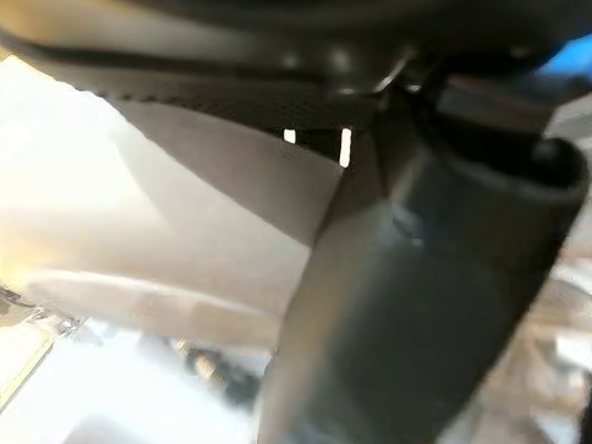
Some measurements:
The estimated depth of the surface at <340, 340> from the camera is 6 centimetres.
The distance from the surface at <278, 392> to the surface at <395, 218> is 5 centimetres.
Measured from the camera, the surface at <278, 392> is 8 centimetres away.
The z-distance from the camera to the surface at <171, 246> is 7 centimetres.
